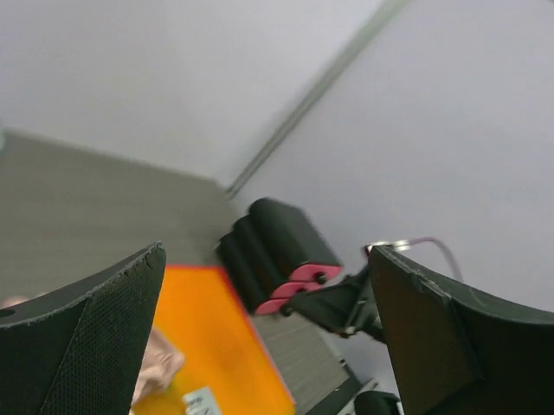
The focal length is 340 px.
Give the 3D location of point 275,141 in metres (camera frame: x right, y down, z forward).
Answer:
(-0.007, -0.223, 1.113)

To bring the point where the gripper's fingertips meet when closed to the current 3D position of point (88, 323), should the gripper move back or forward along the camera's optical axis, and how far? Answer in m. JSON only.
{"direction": "back", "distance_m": 0.064}

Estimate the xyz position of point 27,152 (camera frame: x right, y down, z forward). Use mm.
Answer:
(-472, -107, 633)

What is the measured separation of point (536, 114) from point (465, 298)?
2.889ft

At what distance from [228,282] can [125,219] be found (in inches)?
9.89

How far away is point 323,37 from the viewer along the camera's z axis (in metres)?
0.926

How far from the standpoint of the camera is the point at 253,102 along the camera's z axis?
96.0cm

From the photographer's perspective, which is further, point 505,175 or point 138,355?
point 505,175

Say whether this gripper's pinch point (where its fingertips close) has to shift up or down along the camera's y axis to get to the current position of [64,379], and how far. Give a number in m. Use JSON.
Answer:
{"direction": "down", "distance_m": 0.020}

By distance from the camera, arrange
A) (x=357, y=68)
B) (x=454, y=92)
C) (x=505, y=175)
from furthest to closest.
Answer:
(x=357, y=68)
(x=454, y=92)
(x=505, y=175)

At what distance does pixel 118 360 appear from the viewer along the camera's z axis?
0.336 ft

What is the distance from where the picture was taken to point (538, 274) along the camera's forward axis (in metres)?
0.725

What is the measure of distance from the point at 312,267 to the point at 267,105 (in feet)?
1.736

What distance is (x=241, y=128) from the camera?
1.014m

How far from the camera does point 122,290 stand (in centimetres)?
10.6

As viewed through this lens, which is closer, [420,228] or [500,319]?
[500,319]

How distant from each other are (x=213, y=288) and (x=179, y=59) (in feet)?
1.633

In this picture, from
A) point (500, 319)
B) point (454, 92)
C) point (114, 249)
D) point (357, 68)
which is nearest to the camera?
point (500, 319)

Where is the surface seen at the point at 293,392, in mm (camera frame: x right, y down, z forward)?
(31, 353, 648)

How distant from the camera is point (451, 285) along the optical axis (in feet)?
0.318

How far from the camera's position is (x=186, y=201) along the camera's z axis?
0.901 m

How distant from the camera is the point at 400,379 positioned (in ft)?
0.377

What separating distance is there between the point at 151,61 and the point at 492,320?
782mm

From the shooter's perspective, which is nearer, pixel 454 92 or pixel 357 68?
pixel 454 92

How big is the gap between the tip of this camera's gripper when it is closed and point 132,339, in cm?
6.4

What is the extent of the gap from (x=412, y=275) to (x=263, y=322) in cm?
67.6

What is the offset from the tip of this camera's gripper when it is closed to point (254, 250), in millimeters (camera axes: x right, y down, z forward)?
(-47, 71, 594)
